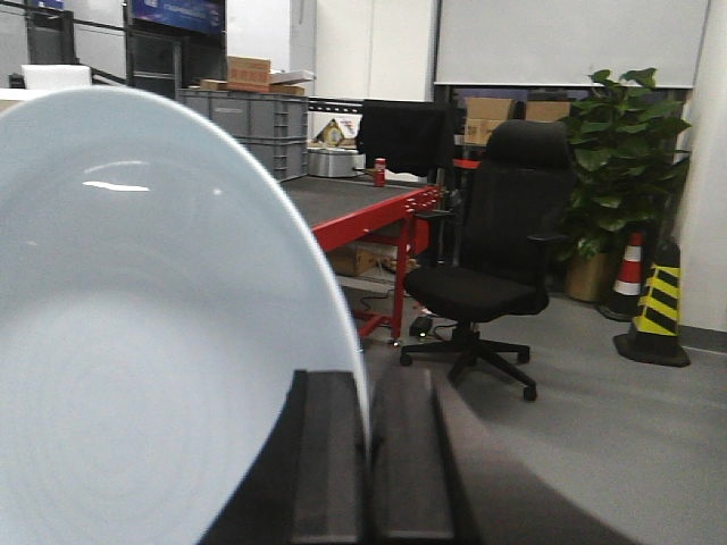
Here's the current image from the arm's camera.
i need the depth for the white plate @ [136, 329]
Report lengths in cm. Round it.
=> Around 16 centimeters.
Which is more close to camera, point [678, 521] or point [85, 335]?
=> Point [85, 335].
distance camera point [583, 467]
Report lengths in cm. Round it.
=> Around 190 centimeters.
